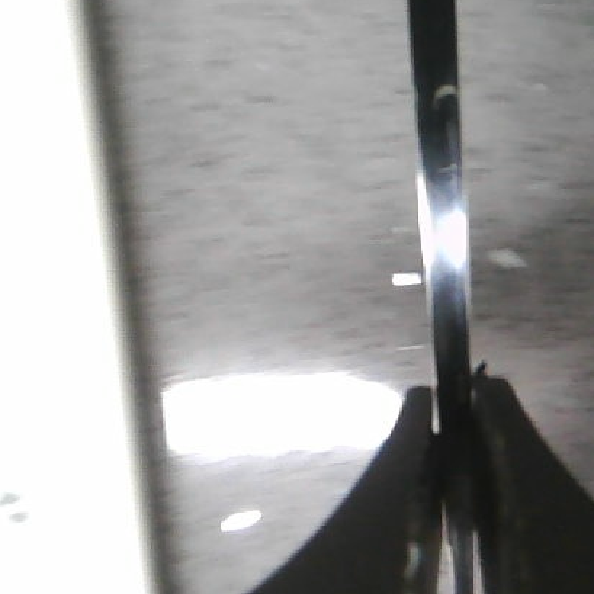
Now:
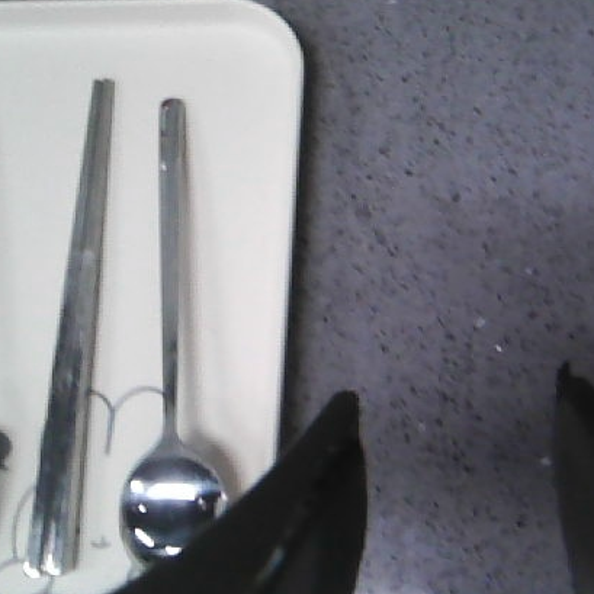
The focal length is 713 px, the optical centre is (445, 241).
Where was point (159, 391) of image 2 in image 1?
out of view
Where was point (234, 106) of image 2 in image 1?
[4, 8]
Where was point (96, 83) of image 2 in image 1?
out of view
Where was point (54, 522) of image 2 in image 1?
out of view
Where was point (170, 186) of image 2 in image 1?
out of view
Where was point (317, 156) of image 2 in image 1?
[136, 80]
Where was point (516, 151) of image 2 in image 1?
hidden
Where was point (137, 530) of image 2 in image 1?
out of view
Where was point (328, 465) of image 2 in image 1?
on the gripper
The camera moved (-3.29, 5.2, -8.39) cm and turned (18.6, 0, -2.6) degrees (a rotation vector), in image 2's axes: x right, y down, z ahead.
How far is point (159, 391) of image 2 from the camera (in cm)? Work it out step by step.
In image 1: out of view, so can't triangulate
Depth by eye: about 26.0 cm
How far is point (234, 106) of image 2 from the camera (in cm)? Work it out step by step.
In image 1: (4, 8)
Lens distortion: small
With the camera's turn undone = (4, 8) rotated by (-18.6, 0, 2.6) degrees = (33, 229)
Disparity in x = 33 - 234 = -201 px
Pixels from centre = 33 - 445 = -412 px
Depth = (focal length * move right - pixels from centre * move ahead) / disparity = (713 * (-3.29) - (-412) * (-8.39)) / (-201) = (-2345.77 - 3456.68) / (-201) = -5802.45 / (-201) = 28.9 cm
